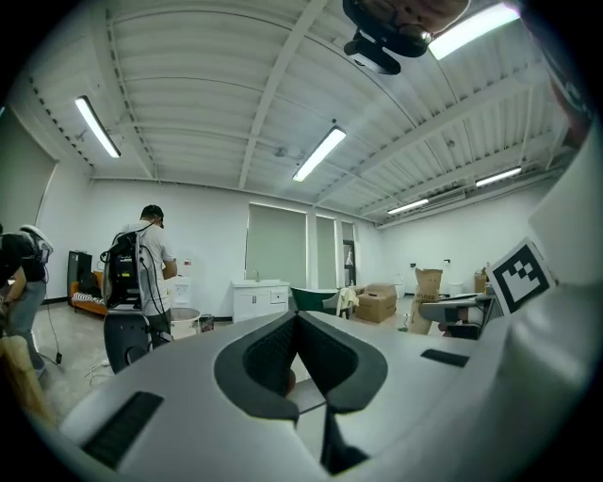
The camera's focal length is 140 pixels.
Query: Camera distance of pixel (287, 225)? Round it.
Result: 11 feet
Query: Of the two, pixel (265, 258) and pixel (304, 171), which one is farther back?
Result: pixel (265, 258)
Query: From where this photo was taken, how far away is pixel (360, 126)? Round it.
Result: 5 feet
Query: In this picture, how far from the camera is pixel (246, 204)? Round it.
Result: 9 feet
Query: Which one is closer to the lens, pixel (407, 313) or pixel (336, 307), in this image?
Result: pixel (336, 307)
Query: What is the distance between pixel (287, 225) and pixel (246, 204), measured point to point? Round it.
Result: 3 feet
